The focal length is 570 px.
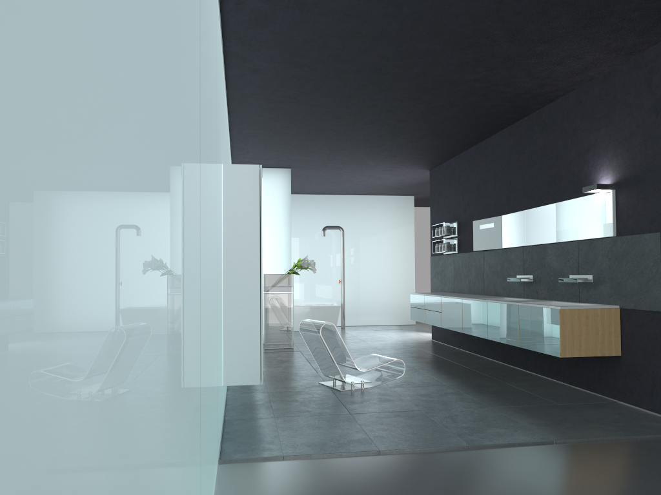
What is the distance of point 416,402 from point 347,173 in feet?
24.8

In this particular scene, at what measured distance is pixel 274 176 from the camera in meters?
12.3

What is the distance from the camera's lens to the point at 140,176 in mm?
1017

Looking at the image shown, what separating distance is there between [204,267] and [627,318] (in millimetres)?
5253

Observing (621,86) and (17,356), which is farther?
(621,86)

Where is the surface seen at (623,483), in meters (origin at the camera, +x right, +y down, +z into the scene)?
(2.05, 1.56, 3.99)

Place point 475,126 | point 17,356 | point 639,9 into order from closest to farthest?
point 17,356
point 639,9
point 475,126

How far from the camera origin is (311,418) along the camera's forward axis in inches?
228

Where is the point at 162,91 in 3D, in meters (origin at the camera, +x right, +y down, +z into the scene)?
(-0.38, -0.39, 1.31)

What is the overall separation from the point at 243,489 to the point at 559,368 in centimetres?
521

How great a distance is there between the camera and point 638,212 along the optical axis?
611 cm

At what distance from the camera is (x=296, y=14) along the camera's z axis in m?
5.12

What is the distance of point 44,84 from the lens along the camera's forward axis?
0.52 meters

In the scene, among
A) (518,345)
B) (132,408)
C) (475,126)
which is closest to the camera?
(132,408)

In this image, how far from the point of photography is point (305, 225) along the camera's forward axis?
16236 millimetres

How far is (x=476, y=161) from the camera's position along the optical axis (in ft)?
33.8

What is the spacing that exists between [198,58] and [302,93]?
505cm

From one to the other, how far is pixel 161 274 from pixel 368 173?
12081 millimetres

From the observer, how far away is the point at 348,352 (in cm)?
718

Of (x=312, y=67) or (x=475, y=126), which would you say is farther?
(x=475, y=126)

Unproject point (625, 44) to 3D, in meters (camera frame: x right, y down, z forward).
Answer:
(3.01, -2.20, 5.84)

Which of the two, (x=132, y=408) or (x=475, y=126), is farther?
(x=475, y=126)

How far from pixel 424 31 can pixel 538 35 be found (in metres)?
1.14
